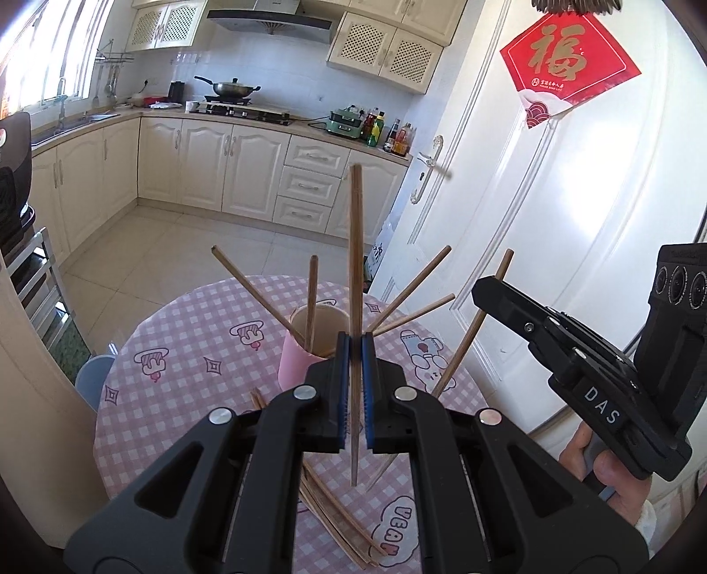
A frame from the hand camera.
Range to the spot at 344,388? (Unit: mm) approximately 83 millimetres
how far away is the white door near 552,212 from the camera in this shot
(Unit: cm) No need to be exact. approximately 41 centimetres
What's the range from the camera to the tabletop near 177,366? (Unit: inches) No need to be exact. approximately 11 inches
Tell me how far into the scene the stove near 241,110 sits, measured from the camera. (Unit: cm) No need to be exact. approximately 152 centimetres
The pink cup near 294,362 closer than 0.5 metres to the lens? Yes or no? yes
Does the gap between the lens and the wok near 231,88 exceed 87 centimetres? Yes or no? yes
